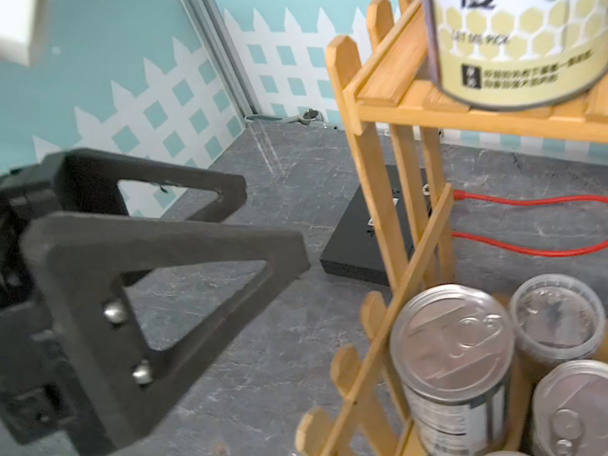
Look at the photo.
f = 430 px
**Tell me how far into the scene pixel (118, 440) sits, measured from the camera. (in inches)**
That's 6.0 inches.

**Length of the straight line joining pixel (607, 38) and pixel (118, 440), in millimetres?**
About 208 millimetres.

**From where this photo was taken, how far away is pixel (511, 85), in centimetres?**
Roughly 14.6 centimetres.

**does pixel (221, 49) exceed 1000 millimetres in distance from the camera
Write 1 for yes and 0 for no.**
0

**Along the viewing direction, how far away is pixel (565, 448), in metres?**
Close to 0.242 metres.

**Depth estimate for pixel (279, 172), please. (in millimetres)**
Estimated at 683 millimetres.

